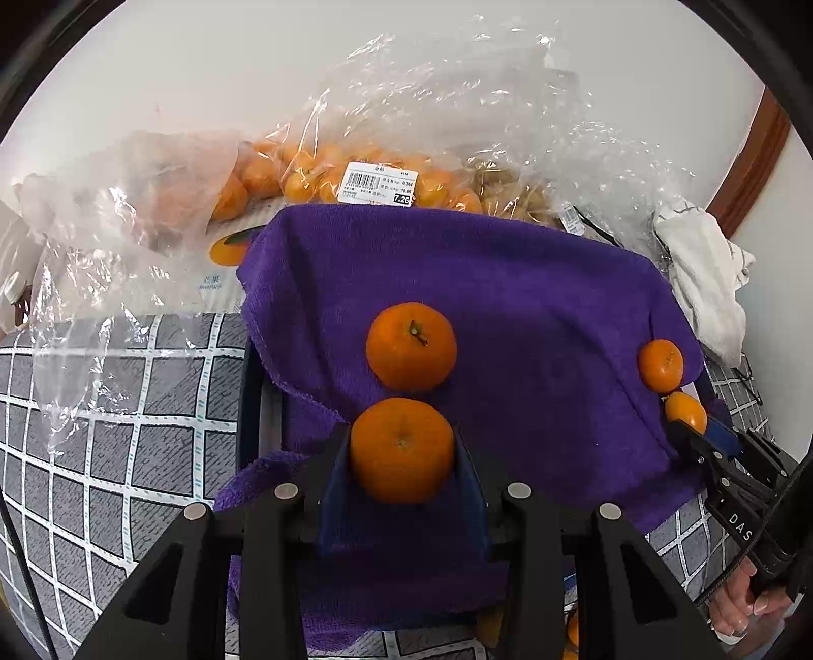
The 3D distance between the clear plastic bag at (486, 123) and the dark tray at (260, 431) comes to 304 mm.
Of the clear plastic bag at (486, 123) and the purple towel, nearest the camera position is the purple towel.
